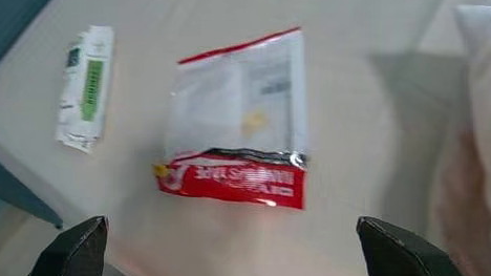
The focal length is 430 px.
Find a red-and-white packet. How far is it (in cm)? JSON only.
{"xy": [241, 121], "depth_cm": 38.8}
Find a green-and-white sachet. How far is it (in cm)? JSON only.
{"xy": [87, 87], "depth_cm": 44.5}
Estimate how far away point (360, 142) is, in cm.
35.2
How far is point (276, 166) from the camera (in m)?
0.35
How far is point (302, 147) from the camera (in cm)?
36.2
